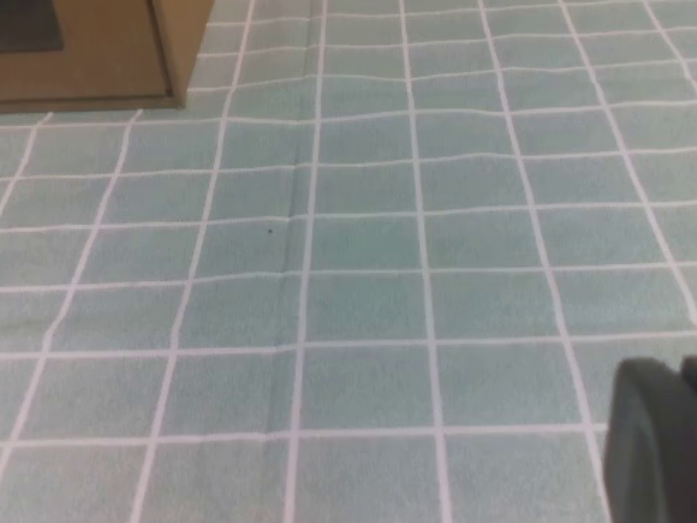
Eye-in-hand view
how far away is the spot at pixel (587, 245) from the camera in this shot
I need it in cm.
34.3 centimetres.

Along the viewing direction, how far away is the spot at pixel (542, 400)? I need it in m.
Roughly 0.286 metres from the viewpoint.

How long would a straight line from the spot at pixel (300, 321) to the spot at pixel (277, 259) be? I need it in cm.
About 3.9 centimetres apart.

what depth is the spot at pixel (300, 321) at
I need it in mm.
Roughly 322 millimetres from the viewpoint.

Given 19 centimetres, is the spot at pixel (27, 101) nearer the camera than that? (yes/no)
no

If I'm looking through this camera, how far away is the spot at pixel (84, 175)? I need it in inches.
I'd say 16.0 inches.

